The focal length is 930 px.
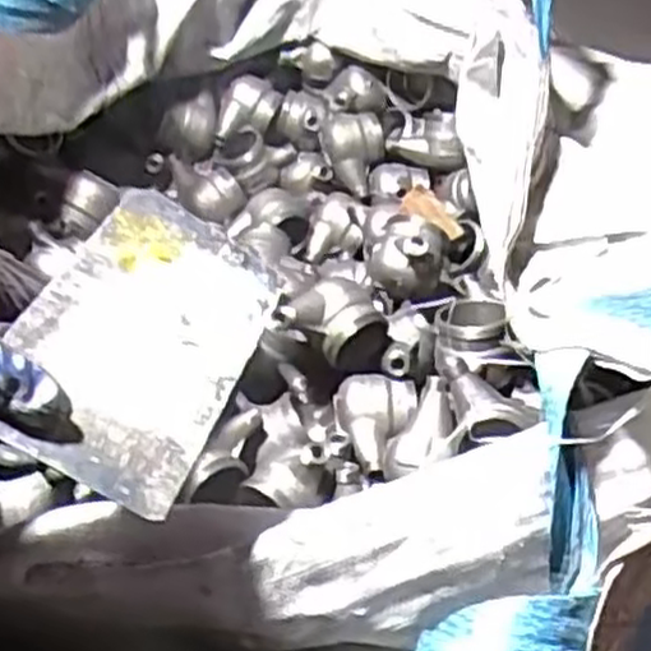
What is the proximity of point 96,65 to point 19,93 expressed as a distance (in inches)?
4.60

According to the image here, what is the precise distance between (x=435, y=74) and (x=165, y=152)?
403mm

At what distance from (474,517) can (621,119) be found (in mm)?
604

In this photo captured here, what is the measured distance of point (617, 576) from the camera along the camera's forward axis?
0.520m

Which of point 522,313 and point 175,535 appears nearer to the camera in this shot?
point 175,535

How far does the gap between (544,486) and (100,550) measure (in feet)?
0.963

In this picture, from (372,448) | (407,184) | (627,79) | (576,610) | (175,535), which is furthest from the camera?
(407,184)

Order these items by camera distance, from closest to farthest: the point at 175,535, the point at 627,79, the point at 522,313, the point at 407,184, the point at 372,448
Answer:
the point at 175,535
the point at 522,313
the point at 372,448
the point at 627,79
the point at 407,184

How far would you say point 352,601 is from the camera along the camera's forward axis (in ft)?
1.904

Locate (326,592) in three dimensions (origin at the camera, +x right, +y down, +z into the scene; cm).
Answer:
(0.0, 16.8, 57.5)

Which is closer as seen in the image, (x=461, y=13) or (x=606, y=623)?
(x=606, y=623)

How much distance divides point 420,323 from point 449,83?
388 mm

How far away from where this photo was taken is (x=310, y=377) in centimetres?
100.7

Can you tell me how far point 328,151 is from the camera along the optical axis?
131.7 centimetres

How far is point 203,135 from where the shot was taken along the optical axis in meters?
1.325

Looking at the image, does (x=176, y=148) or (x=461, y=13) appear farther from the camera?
(x=176, y=148)

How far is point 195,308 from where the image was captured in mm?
574

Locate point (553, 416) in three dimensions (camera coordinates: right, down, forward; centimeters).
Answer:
(15.6, 6.2, 62.1)

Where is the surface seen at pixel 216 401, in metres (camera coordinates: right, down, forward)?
(-0.063, 0.044, 0.543)

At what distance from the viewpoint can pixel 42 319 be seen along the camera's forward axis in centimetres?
51.5

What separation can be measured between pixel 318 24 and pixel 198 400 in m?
0.836

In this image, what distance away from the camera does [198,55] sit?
50.90 inches

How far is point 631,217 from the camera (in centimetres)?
83.0
